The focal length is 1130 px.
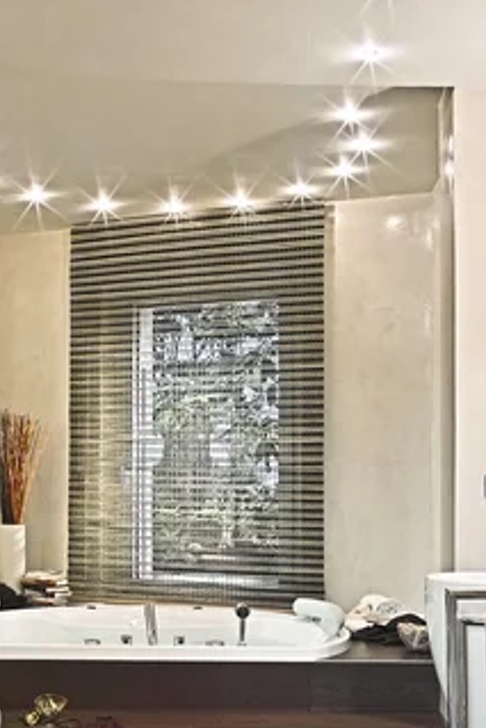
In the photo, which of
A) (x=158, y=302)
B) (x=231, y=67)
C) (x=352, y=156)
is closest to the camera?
(x=231, y=67)

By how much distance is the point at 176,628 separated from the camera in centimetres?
554

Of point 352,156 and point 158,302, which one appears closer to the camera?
point 352,156

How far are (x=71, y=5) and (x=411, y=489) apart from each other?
10.5ft

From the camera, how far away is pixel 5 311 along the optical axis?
697cm

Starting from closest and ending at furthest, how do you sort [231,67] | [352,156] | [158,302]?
1. [231,67]
2. [352,156]
3. [158,302]

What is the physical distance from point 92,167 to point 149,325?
1179 mm

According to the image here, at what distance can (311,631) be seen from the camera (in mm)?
5163

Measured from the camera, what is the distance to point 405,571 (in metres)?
5.93

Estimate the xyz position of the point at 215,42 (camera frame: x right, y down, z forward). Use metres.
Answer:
(-0.10, -1.11, 4.06)

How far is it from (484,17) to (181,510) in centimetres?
335

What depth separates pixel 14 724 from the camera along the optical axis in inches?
156

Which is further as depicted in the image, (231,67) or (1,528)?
(1,528)

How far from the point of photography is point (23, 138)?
531cm

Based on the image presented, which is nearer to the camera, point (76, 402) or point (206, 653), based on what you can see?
point (206, 653)

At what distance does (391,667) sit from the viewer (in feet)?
14.3

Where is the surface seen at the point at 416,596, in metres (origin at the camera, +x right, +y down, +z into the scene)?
(0.91, 1.22, 5.89)

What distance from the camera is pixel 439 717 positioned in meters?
4.19

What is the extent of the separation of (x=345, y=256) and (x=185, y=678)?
9.03 ft

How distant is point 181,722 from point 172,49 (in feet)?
7.93

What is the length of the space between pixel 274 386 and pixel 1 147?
6.38 ft

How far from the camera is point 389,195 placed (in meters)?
6.20

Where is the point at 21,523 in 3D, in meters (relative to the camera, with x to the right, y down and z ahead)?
(-1.32, 0.95, 6.62)
